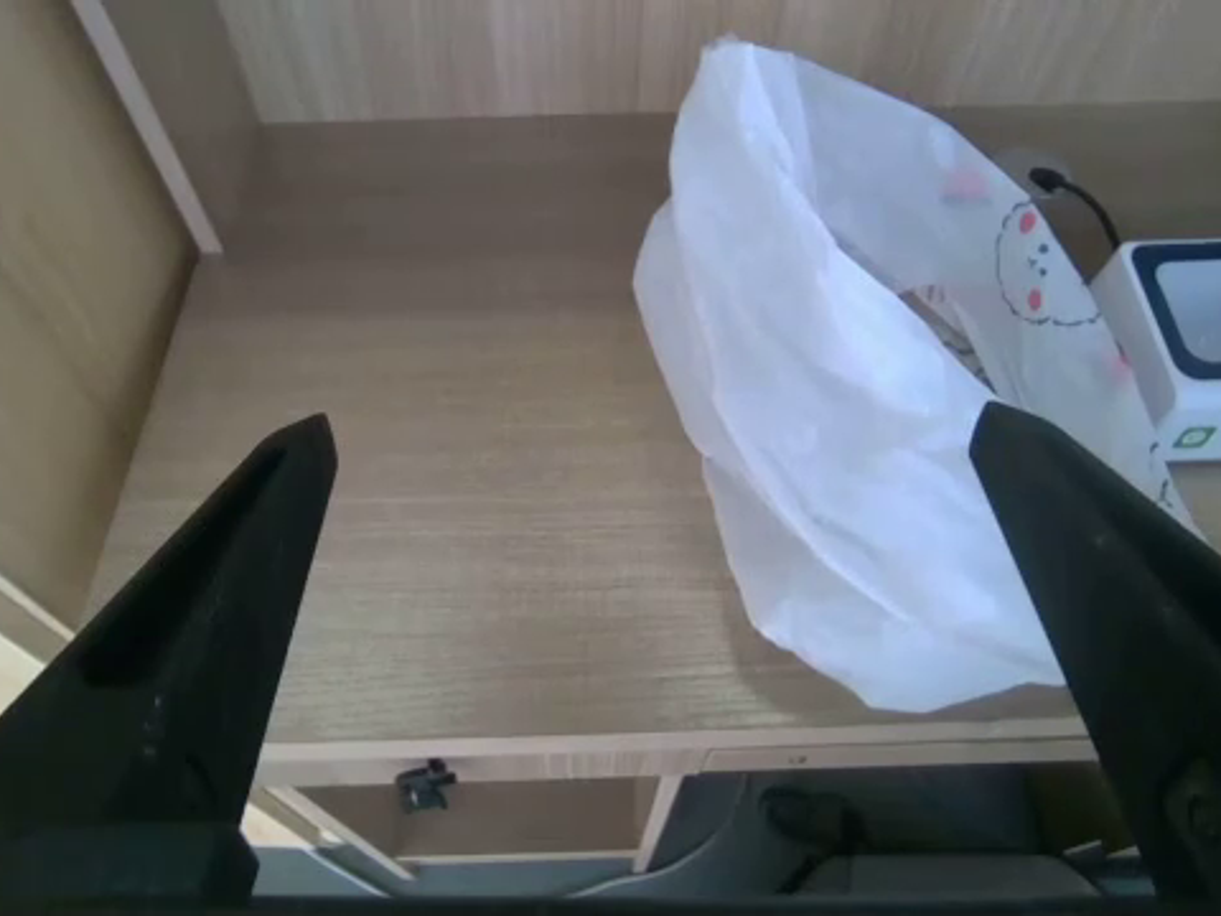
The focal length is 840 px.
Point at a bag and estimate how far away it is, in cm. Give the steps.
Pixel: (853, 436)
Opposite edges: (788, 55), (1014, 688)
Size in the image = sqrt((1014 - 788)^2 + (688 - 55)^2) = 672 px
True size: about 31.0 cm
Distance from the camera = focal length * true size / size in the image = 840 * 31.0 / 672 = 38.8 cm
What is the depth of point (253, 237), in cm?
56.2
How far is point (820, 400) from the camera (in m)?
0.36
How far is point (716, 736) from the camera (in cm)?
39.0
